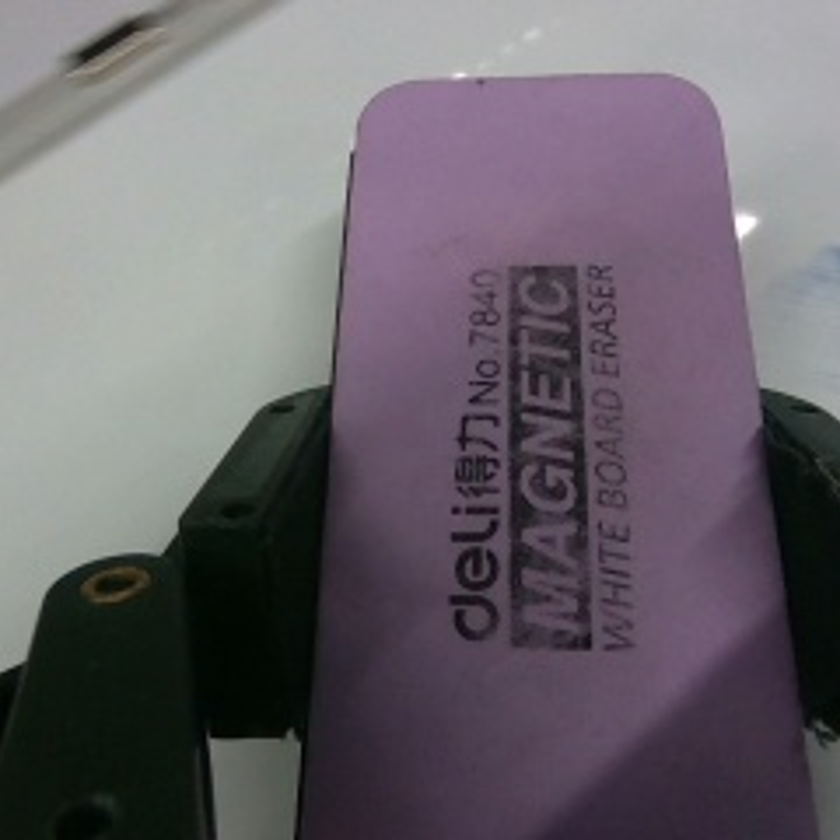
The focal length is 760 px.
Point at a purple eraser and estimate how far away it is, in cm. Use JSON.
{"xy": [558, 687], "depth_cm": 7.3}
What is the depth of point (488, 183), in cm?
9.3
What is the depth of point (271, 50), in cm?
15.8
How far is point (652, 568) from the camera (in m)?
0.076
